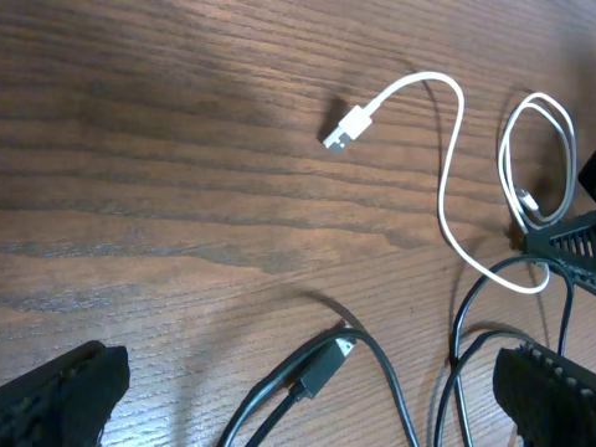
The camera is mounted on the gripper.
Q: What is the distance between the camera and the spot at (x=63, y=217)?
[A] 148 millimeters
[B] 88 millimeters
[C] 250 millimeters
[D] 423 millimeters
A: [A]
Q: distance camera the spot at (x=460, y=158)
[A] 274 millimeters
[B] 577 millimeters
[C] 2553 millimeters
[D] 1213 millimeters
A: [A]
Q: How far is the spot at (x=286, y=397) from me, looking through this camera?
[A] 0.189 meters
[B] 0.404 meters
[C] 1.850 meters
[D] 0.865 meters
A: [A]
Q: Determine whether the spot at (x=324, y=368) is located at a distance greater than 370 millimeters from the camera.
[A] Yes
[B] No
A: [B]
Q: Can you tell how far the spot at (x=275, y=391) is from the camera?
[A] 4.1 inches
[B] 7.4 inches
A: [B]
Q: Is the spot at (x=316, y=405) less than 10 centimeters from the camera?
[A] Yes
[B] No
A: [B]
